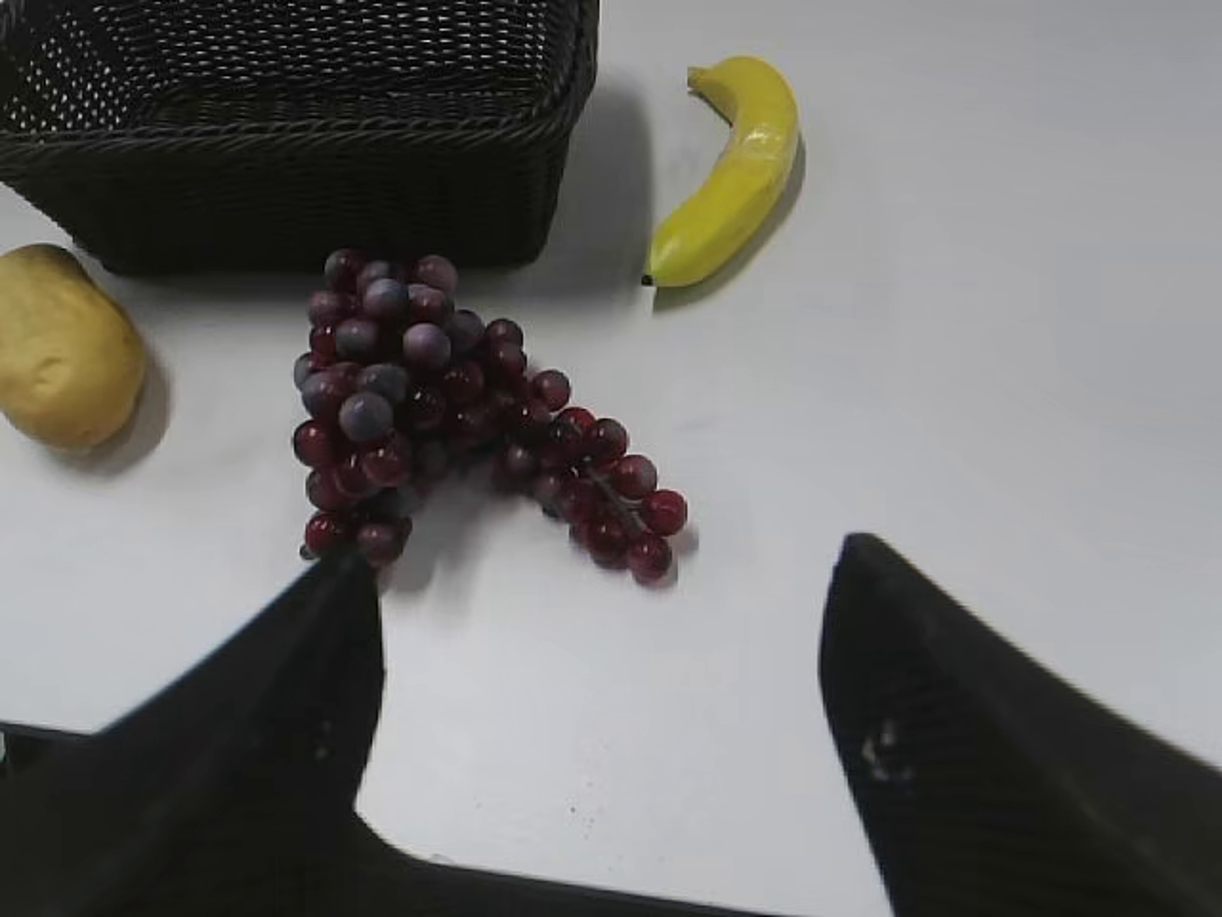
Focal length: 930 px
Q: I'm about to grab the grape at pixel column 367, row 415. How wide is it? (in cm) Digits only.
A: 1.8
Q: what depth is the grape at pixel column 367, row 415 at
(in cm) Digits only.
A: 33.2
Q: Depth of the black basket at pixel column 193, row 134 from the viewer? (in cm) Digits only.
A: 39.0
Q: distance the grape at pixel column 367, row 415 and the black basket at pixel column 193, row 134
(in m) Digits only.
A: 0.156
